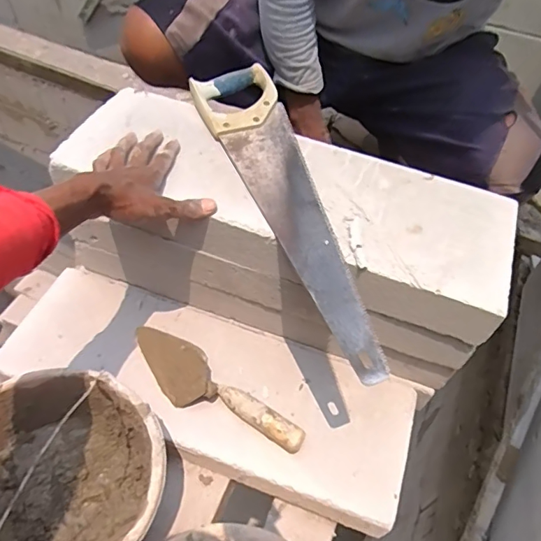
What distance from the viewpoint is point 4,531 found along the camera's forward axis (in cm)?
56.1

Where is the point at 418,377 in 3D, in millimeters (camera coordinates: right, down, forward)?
(217, 158, 701)

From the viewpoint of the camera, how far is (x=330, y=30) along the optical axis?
2.583 ft

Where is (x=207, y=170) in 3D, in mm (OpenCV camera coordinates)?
(-83, -132, 628)

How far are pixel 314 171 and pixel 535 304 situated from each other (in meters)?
0.57

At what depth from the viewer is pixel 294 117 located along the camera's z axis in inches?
34.10

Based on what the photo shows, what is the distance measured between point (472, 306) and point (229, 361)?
0.35m

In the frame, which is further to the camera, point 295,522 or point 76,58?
point 76,58

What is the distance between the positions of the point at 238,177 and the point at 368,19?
13.79 inches

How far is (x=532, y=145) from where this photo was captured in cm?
64.0

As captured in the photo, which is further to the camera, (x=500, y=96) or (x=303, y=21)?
(x=303, y=21)

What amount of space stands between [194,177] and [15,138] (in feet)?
7.12

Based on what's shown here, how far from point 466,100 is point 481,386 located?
62.5 centimetres

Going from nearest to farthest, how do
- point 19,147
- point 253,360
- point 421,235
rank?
1. point 421,235
2. point 253,360
3. point 19,147

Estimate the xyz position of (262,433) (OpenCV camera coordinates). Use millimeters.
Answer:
(-11, 221, 648)

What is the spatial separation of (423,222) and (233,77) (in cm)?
37.5

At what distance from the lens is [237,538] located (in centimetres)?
50.3

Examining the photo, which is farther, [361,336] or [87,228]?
[87,228]

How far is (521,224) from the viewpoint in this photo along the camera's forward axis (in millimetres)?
1080

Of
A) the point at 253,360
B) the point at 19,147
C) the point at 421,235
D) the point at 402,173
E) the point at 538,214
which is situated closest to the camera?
the point at 421,235

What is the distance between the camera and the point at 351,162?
0.66m

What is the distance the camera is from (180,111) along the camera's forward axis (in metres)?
0.70

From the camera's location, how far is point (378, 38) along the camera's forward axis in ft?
2.51
